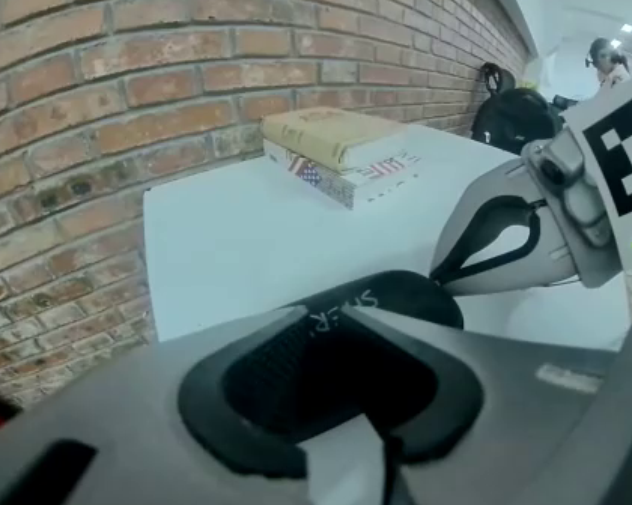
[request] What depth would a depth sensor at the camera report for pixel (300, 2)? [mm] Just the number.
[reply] 257
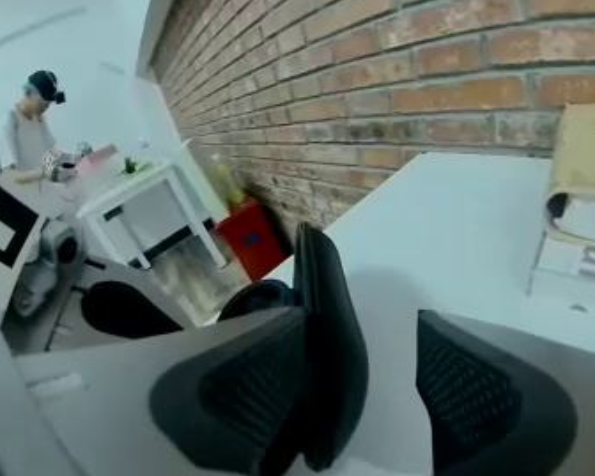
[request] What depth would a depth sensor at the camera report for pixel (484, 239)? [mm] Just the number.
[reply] 215
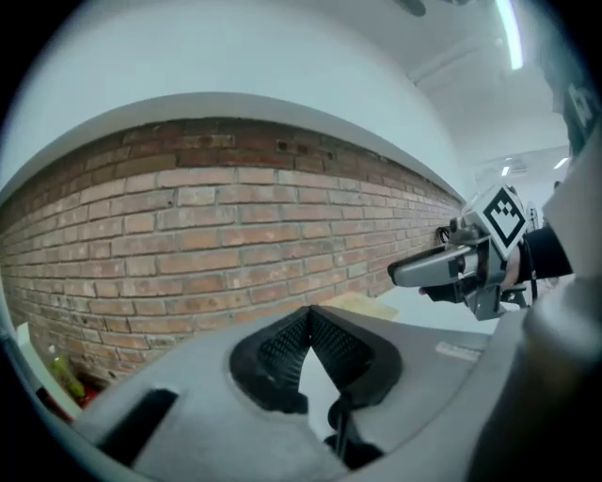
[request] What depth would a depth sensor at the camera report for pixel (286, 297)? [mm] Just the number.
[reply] 433
